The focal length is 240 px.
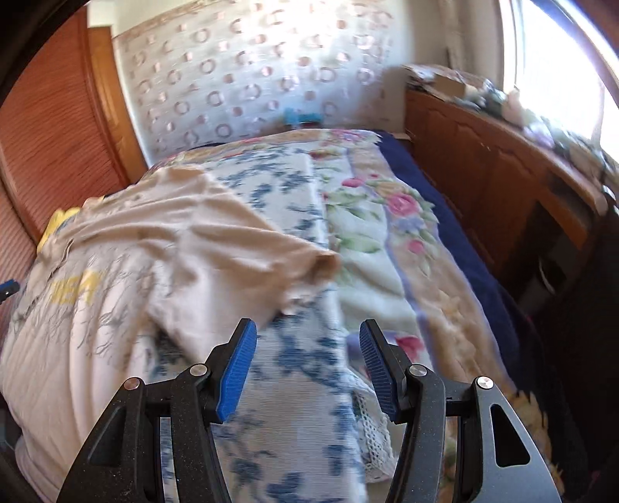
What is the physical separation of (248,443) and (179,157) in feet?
5.185

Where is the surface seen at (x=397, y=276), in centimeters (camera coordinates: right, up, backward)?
(23.1, -2.9, -58.5)

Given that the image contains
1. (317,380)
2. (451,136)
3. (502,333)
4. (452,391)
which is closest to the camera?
(452,391)

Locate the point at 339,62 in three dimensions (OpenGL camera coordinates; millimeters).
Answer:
(256, 1621, -1395)

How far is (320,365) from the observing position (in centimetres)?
17.1

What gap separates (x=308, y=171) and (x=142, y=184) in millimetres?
360

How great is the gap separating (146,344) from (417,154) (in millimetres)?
2001

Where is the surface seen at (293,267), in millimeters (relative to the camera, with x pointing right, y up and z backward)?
(-13, -2, -223)

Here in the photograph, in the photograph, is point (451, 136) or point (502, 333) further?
point (451, 136)

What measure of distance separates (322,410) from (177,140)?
2481 millimetres

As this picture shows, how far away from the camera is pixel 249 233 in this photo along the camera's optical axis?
0.256 meters

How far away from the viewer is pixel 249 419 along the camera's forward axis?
0.140 metres

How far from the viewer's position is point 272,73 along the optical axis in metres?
1.482

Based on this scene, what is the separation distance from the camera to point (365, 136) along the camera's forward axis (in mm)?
1212

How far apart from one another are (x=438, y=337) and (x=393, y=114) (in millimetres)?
1986

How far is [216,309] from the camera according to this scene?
20.3 centimetres

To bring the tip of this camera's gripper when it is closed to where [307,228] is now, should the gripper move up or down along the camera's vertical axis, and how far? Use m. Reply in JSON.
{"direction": "up", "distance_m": 0.078}

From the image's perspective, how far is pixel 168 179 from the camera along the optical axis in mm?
394

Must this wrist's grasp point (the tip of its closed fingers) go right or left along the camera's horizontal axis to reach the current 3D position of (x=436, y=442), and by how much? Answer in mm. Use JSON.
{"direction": "right", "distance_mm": 33}

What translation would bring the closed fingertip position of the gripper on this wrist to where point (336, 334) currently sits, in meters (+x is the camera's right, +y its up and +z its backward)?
(0.022, -0.020, -0.060)

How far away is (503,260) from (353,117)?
162.4cm

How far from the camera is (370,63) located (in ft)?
4.496

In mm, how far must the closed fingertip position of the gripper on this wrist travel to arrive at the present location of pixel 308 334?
63

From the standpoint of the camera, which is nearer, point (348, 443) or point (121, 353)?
point (348, 443)

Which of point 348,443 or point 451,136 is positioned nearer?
point 348,443

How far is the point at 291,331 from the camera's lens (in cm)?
19.2

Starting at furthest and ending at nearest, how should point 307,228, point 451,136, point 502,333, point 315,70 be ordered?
point 315,70, point 451,136, point 502,333, point 307,228
